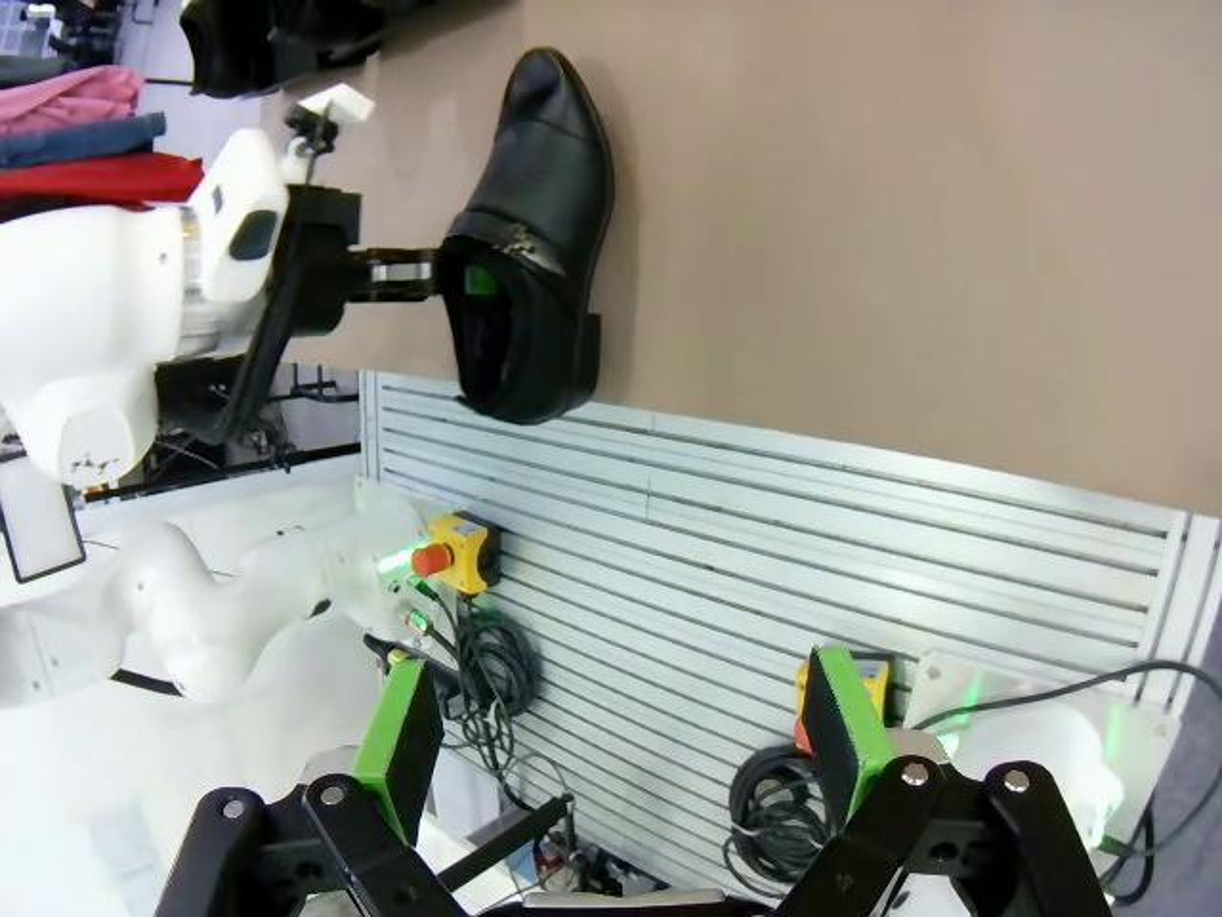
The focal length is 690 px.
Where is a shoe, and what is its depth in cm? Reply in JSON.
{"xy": [520, 253], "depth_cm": 43.0}
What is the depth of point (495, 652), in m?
0.859
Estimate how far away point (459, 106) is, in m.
0.566
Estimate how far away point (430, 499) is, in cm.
92.2
